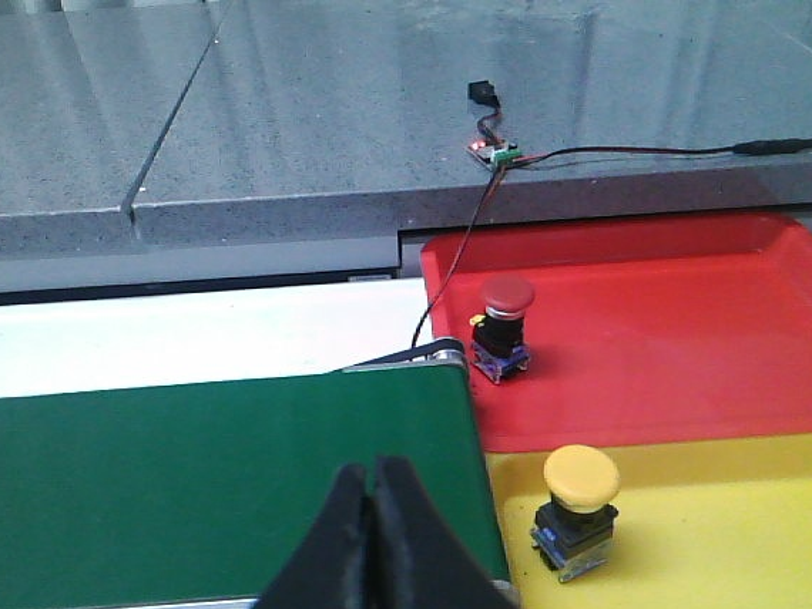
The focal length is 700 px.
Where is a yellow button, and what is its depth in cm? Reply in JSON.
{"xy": [580, 475], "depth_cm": 35.8}
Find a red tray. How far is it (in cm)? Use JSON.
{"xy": [675, 327], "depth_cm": 55.3}
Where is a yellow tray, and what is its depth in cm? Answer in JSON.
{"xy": [710, 589], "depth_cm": 38.3}
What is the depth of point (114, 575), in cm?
34.7
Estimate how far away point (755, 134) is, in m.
0.604
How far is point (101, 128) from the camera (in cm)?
70.3
